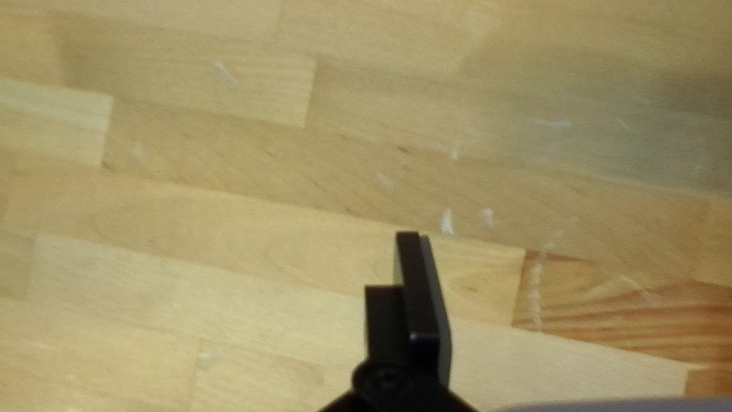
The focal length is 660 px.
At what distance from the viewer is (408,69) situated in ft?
0.786

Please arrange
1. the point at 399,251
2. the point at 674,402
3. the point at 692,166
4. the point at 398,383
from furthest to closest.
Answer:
the point at 692,166, the point at 399,251, the point at 398,383, the point at 674,402

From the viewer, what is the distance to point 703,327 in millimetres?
232

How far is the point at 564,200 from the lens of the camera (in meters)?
0.235

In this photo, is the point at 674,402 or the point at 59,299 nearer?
the point at 674,402

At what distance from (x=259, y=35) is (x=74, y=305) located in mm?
125

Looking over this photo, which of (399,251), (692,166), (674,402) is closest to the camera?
(674,402)

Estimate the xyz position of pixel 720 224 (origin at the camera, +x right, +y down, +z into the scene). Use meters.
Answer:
(0.121, 0.006, 0.231)

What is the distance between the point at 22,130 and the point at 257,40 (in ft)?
0.322

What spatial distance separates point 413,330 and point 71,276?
0.183 meters

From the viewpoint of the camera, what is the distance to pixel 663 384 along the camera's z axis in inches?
9.15

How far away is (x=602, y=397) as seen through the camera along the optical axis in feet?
0.768

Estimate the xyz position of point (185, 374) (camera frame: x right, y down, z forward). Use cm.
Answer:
(-6.8, 6.3, 24.5)

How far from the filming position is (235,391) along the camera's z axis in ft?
0.800

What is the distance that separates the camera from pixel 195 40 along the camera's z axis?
0.806 ft

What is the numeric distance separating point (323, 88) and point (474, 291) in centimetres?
9.1

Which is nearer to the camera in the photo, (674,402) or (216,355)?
(674,402)

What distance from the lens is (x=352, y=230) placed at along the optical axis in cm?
24.1

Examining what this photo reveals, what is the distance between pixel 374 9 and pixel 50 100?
0.129 meters

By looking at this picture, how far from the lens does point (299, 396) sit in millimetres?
242

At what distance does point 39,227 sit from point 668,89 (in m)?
0.236

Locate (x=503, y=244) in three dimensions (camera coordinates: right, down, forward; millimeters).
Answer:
(48, 14, 237)

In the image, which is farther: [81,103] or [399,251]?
[81,103]
